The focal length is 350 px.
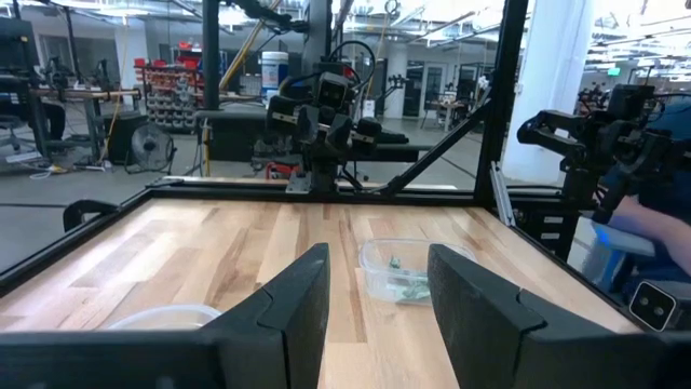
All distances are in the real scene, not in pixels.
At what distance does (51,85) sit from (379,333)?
3.945 meters

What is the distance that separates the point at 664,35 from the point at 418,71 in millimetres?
2543

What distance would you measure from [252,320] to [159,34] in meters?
4.545

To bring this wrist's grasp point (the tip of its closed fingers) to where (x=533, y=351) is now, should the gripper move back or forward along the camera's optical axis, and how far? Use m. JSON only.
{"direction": "back", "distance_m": 0.054}

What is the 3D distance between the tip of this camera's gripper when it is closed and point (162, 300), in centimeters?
36.3

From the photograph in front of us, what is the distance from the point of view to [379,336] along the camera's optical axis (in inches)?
14.15

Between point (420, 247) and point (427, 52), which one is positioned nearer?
point (420, 247)

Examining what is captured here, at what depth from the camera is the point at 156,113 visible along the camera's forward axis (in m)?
3.418

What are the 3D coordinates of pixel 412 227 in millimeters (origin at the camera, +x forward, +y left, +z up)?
(611, -112, -52)

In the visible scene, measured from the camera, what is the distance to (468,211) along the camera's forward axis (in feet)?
2.308

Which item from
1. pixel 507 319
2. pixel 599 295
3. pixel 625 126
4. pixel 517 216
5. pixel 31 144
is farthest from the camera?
pixel 31 144

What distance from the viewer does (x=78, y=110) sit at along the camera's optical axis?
330.1 centimetres

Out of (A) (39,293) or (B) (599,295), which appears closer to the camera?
(A) (39,293)

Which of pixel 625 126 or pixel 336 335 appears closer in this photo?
pixel 336 335

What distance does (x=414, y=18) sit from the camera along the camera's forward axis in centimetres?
396.2

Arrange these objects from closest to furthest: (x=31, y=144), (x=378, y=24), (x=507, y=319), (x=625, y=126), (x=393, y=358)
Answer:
(x=507, y=319) → (x=393, y=358) → (x=625, y=126) → (x=31, y=144) → (x=378, y=24)

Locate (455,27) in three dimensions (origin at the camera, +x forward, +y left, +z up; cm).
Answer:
(398.5, -121.7, 194.6)

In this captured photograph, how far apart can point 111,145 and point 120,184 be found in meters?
0.591

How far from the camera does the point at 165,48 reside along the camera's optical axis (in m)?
3.776

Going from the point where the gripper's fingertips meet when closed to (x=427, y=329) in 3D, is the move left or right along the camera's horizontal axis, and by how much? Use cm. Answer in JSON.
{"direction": "right", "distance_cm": 7.3}

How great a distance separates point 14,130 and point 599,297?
422.9 centimetres

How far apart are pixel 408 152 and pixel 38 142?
11.793 ft

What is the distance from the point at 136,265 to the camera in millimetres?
444

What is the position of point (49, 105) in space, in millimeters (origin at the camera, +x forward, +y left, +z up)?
(3149, 2727, 837)

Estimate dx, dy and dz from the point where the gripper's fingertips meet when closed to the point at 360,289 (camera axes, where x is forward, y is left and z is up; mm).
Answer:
(323, -4, -94)

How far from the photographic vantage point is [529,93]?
10.307 ft

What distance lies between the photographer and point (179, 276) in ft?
1.408
